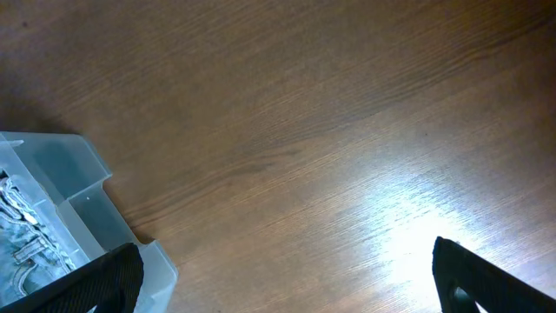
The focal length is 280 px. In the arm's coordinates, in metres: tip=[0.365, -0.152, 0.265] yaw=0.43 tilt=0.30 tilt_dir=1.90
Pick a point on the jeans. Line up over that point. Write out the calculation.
Jeans: pixel (36, 262)
Where the gripper would land: (270, 154)
Offset right in the image ≈ -0.236 m
Offset up in the image ≈ -0.095 m
Image right, in the arm's axes = (cos(yaw), sin(yaw)) = (cos(0.43), sin(0.43)) = (0.909, 0.417)
Image up, in the arm's axes = (-sin(yaw), cos(yaw)) = (-0.417, 0.909)
Move = offset right × image right + offset up × image up = -0.236 × (0.909, 0.417) + (-0.095) × (-0.417, 0.909) = (-0.175, -0.185) m
New position = tip + move = (0.365, -0.152) + (-0.175, -0.185) = (0.190, -0.337) m
Distance to move = √((-0.175)² + (-0.185)²) = 0.255 m
Lined up before moving (within 0.02 m)? 0.255 ≥ 0.02, so no
